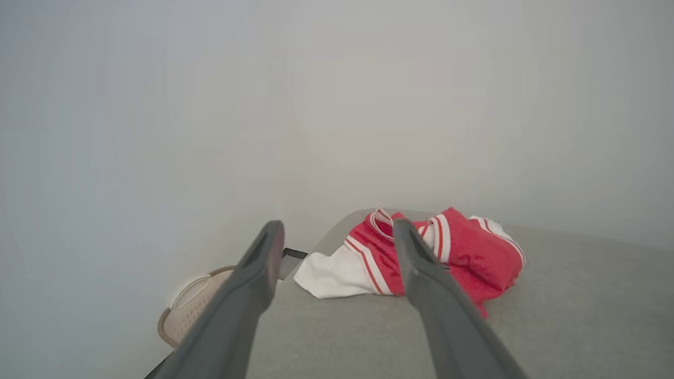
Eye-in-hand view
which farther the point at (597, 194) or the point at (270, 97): the point at (270, 97)
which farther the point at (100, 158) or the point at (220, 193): the point at (220, 193)
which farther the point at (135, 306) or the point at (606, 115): the point at (135, 306)
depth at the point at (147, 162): 0.559 metres
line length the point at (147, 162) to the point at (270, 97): 0.324 metres
